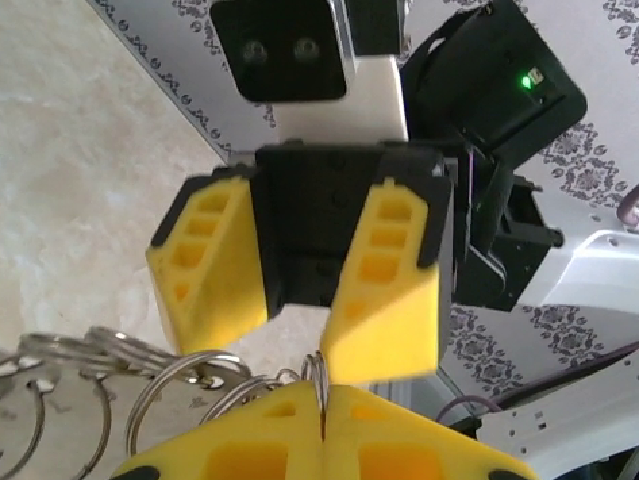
Estimate, in the real 3D scene, the distance from point 391,192 to point 446,76. Use a full sentence.
Measured in 3D, the distance from point 391,192 to point 446,76 is 4 inches.

Find the real distance, not the image one, between point 335,403 and point 445,300. Use a full sentence.
The vector from point 335,403 to point 445,300 has a length of 3 inches.

What distance is point 446,76 from the camera at? Use a full sentence.
Measured from the camera, point 446,76 is 10 inches away.

How far back from the lens is point 335,403? Use a full sentence.
Looking through the camera, point 335,403 is about 3 inches away.

Which is further into the scene, point 446,418 or point 445,300? Use a full sentence.
Comparing point 446,418 with point 445,300, the object at greater depth is point 446,418.

Tell me how far into the scene point 391,192 sits, measured from the camera. Use a full sentence.
Point 391,192 lies at roughly 7 inches from the camera.

Depth estimate for point 15,30, please. Use a full sentence.
In this image, the depth of point 15,30 is roughly 18 inches.

